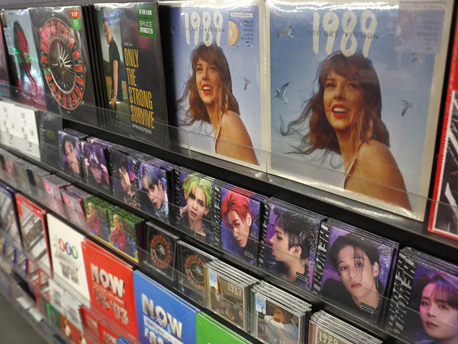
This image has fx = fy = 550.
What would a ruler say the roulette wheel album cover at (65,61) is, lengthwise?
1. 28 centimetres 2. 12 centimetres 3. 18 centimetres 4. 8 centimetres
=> 1
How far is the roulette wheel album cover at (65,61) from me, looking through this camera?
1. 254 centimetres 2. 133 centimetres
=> 2
